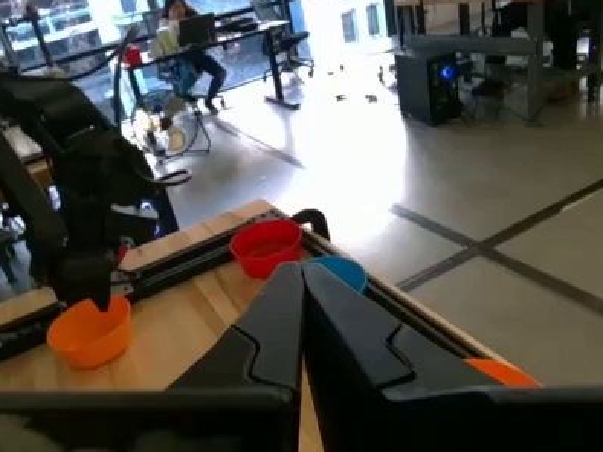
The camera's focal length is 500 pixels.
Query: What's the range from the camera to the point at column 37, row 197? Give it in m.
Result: 0.68 metres
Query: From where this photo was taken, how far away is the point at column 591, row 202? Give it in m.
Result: 2.45 metres
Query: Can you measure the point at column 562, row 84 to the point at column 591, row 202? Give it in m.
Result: 1.51 metres
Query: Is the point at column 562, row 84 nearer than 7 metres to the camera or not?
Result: Yes
